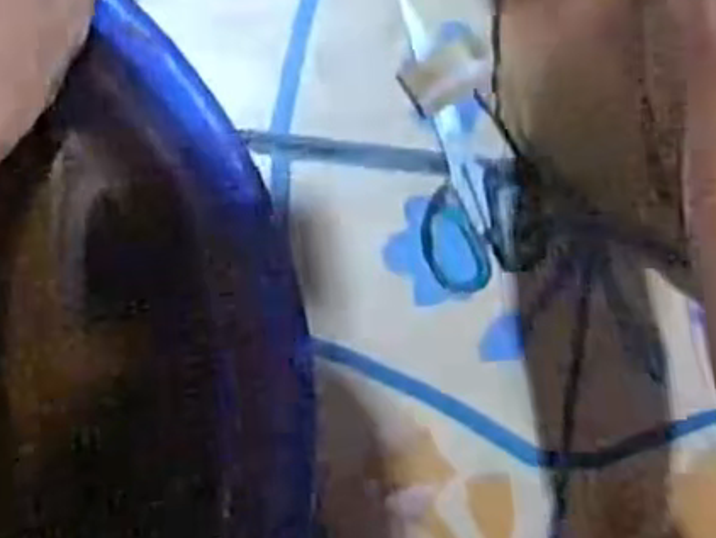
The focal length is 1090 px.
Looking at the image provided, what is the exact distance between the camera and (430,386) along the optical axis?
1.888ft

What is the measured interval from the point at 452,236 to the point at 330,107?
0.301 feet

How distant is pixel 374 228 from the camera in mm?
561

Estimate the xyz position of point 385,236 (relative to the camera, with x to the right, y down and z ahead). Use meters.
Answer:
(0.014, -0.017, 0.562)

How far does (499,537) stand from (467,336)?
10.6 cm

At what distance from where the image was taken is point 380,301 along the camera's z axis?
0.57m

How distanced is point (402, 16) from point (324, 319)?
6.35 inches

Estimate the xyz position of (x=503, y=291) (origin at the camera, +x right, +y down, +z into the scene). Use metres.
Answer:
(0.075, 0.011, 0.574)

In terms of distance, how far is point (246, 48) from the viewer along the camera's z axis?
53.5 centimetres

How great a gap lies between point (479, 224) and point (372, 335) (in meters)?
0.08

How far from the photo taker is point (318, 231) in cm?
55.7

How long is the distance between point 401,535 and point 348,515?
0.100 ft

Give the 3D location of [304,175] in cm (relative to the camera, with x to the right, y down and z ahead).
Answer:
(-2.7, -4.7, 54.8)

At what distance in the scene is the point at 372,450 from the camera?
576 mm

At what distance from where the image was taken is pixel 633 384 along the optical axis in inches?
23.45

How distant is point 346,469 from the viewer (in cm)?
57.7

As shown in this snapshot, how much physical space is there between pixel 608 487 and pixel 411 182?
197 millimetres

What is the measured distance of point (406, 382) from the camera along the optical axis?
57.0 centimetres
